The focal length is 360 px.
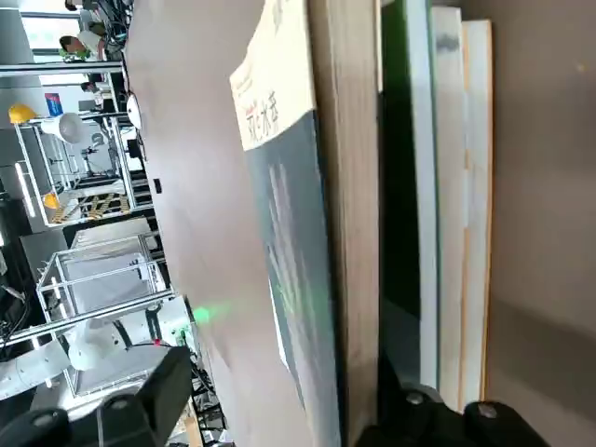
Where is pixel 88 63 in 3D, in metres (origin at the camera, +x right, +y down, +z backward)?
(-0.957, -0.735, -1.627)

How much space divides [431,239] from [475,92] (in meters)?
0.058

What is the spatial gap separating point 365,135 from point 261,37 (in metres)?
0.087

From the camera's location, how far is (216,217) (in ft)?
2.032

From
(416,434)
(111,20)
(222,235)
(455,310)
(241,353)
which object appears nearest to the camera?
(416,434)

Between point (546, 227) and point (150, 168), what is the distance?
5.340 feet

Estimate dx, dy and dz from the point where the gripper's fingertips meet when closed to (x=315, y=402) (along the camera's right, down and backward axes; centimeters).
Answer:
(1.6, 2.3, -0.1)

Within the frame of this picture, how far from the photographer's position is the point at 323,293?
4.56 inches

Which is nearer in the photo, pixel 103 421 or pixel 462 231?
pixel 103 421

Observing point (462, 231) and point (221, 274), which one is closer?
point (462, 231)

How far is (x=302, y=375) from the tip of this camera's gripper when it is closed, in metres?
0.039

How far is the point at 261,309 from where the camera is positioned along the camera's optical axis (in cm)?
49.4

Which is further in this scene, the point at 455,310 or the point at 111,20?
the point at 111,20

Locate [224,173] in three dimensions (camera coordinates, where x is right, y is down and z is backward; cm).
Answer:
(-10.6, -7.4, -51.5)

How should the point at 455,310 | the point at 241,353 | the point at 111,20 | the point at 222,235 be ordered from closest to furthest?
the point at 455,310
the point at 222,235
the point at 241,353
the point at 111,20

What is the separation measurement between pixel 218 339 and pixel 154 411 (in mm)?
843

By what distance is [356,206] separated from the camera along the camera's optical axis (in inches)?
3.88

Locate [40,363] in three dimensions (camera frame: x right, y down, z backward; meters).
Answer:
(-0.786, 0.421, -1.087)

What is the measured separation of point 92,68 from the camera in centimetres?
164.0

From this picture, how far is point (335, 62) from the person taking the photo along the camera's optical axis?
0.298ft

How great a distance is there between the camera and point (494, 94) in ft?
0.456

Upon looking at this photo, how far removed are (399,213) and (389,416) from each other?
0.072 meters

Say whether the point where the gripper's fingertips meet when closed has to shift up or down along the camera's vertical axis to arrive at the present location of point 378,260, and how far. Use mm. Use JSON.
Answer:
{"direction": "up", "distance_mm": 44}

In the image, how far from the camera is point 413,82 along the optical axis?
0.119 m

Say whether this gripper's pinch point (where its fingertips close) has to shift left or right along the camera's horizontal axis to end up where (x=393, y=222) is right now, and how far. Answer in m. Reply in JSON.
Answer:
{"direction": "right", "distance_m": 0.046}

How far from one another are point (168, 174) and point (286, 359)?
957mm

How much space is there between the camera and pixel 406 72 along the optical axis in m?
0.119
